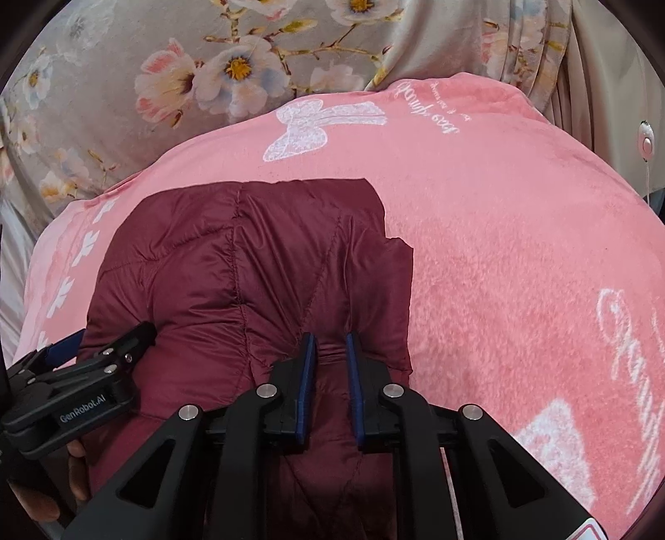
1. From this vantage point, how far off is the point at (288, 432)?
About 6.2 centimeters from the camera.
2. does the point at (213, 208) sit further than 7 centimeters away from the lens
yep
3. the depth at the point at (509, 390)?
Roughly 10.7 centimeters.
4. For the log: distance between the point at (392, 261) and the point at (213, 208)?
I get 10.7 centimeters.
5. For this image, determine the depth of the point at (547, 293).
Depth: 13.5 centimeters.
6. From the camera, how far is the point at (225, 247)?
Around 12.6 centimeters.
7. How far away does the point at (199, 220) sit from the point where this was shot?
Somewhere near 13.6 centimeters.
